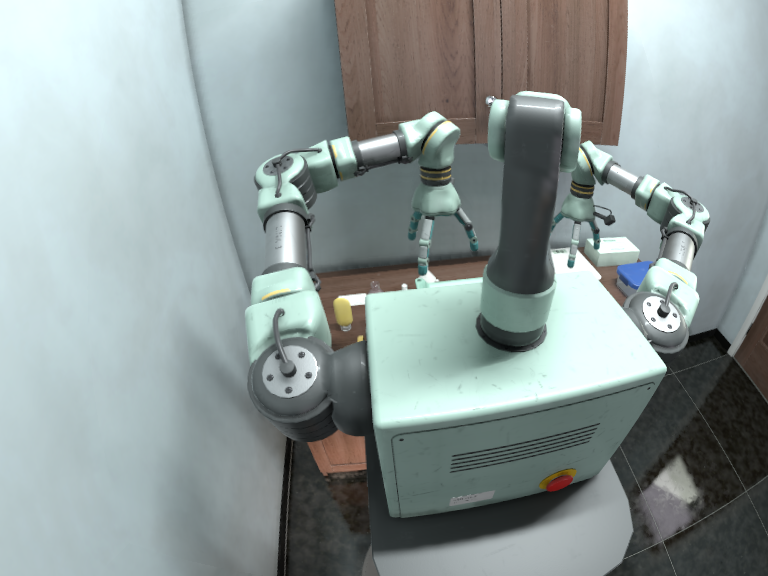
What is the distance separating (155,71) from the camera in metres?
0.707

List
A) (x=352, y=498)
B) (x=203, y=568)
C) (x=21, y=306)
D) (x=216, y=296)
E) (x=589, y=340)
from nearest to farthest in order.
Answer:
1. (x=589, y=340)
2. (x=21, y=306)
3. (x=203, y=568)
4. (x=216, y=296)
5. (x=352, y=498)

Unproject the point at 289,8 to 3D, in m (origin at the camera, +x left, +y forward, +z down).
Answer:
(0.269, 0.847, -0.797)

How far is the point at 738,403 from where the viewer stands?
4.697 feet

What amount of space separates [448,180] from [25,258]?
715mm

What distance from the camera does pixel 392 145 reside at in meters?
0.617

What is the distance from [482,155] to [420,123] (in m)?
0.630

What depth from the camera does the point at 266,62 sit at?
936 mm

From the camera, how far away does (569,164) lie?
0.224 metres

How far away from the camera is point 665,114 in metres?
1.070

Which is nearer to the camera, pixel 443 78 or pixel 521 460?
pixel 521 460

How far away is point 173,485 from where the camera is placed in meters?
0.658

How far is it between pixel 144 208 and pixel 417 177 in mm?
826

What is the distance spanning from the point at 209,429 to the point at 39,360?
1.950 ft

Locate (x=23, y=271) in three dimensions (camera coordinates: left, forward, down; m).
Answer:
(0.502, 0.355, -0.023)

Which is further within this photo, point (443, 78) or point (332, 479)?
point (332, 479)

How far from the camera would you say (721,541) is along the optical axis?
0.899 metres

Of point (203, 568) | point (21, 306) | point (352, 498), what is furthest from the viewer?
point (352, 498)

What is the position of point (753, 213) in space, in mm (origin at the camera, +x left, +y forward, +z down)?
(-2054, 1350, -414)

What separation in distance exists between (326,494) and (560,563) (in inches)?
52.81

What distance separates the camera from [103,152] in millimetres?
545

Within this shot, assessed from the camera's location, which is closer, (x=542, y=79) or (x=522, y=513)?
(x=522, y=513)

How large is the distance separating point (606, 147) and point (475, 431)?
131.1 cm
